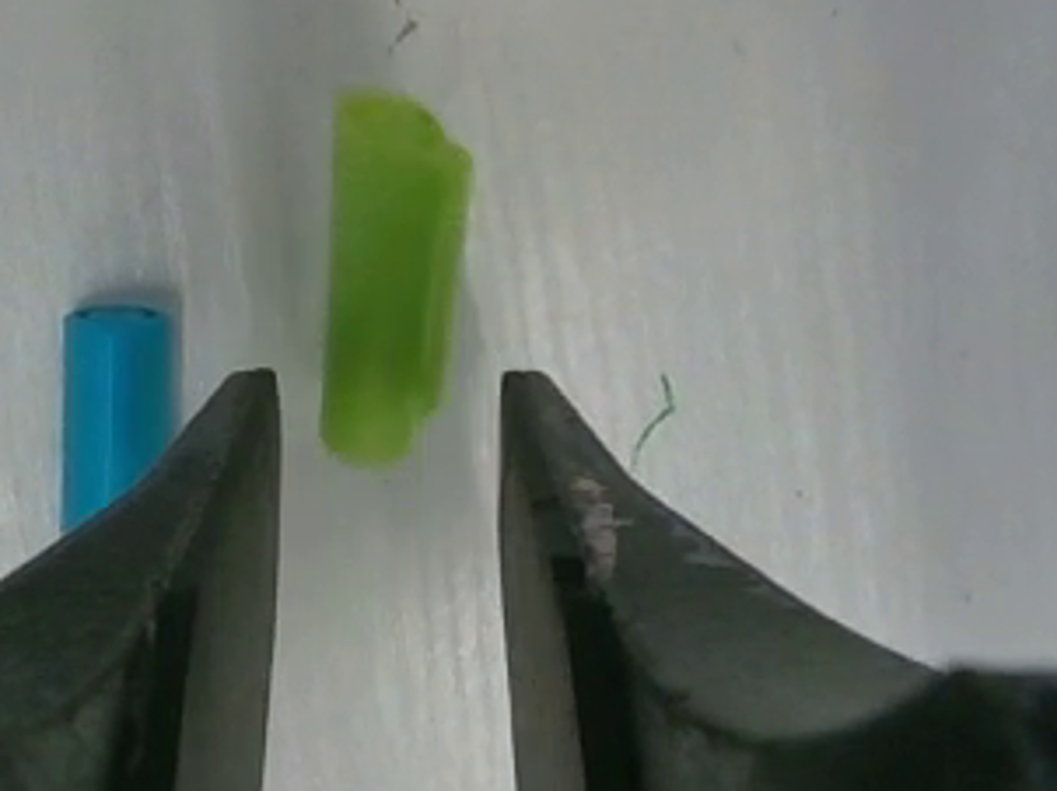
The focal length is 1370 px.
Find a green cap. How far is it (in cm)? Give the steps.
Pixel: (400, 173)
Edge pixels: (389, 465), (405, 98)
Size in the image = sqrt((405 - 389)^2 + (465 - 98)^2) = 367 px
Actual size: about 4.3 cm
Distance from the camera = focal length * actual size / size in the image = 1370 * 4.3 / 367 = 16.1 cm
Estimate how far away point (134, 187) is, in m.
0.15
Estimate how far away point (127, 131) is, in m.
0.15
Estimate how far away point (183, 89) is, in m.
0.15
